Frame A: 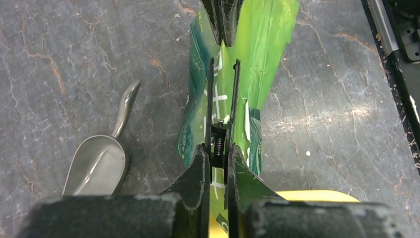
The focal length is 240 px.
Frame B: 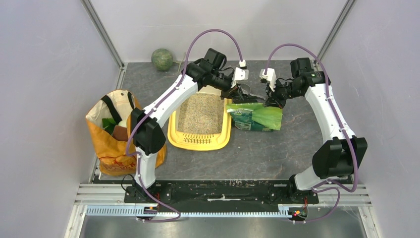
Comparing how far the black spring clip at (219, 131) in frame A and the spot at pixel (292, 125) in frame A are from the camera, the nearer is the black spring clip at (219, 131) in frame A.
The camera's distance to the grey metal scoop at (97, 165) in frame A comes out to 393 mm.
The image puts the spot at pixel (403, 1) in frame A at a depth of 364 mm.
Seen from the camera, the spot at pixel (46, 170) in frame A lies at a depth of 408 mm.
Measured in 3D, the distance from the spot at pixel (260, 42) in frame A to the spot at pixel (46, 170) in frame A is 394 mm.
